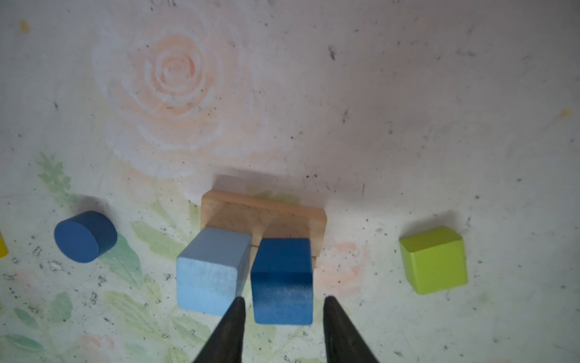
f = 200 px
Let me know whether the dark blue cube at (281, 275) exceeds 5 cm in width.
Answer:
No.
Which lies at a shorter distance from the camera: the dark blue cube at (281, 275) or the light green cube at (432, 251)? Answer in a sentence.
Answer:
Pretty sure it's the dark blue cube.
